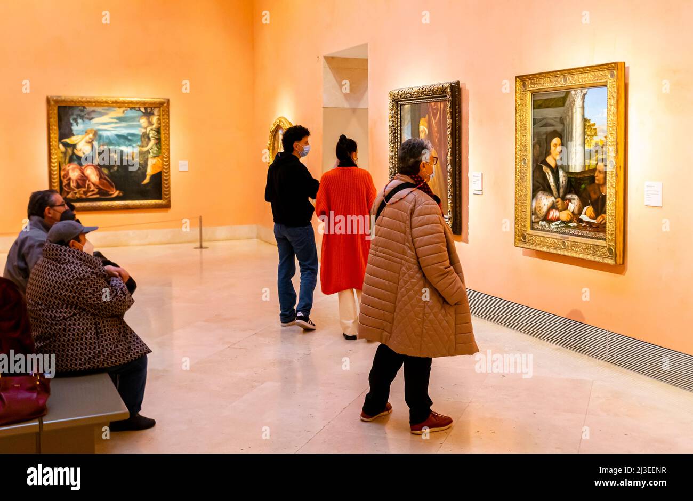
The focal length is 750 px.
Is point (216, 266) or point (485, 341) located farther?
point (216, 266)

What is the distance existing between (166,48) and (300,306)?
34.3ft

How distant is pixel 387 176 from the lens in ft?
37.9

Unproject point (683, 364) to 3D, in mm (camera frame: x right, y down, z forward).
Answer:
(2984, 1009, 6664)

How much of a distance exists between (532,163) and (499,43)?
64.1 inches

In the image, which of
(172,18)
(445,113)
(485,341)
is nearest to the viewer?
(485,341)

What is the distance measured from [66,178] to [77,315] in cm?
1217

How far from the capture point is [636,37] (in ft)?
22.8

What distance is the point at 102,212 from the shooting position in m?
16.8

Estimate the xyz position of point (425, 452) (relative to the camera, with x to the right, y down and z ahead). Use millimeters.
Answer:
(549, 1412, 5246)

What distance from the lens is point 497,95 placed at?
29.6 ft

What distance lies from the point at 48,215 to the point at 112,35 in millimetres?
11063

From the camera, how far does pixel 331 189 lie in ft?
26.8

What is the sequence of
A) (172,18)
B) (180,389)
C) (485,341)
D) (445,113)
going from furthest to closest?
1. (172,18)
2. (445,113)
3. (485,341)
4. (180,389)

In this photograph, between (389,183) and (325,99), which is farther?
(325,99)

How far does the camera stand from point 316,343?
27.2 ft

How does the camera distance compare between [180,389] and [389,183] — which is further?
[180,389]

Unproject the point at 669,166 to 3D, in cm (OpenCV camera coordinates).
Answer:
(288, -75, 671)

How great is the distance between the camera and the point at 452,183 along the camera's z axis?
32.2 ft

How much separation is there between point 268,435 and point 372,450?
0.83 m

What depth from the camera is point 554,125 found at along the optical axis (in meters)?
7.87

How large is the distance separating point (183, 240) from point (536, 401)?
12.7m

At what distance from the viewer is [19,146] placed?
1592 centimetres
